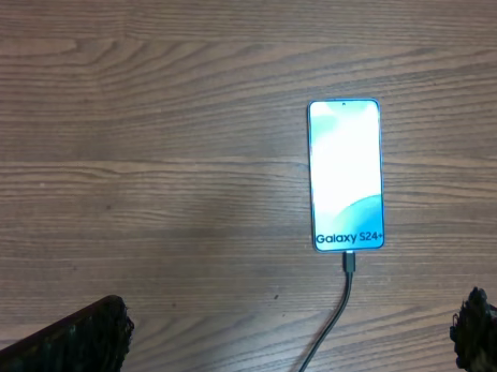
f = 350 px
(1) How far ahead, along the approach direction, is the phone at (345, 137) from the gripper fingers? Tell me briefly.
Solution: 281 millimetres.
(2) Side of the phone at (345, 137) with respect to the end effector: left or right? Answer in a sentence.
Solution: Pretty sure it's right.
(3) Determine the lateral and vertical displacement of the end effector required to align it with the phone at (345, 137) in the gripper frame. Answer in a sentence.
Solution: It's 47 millimetres right and 35 millimetres down.
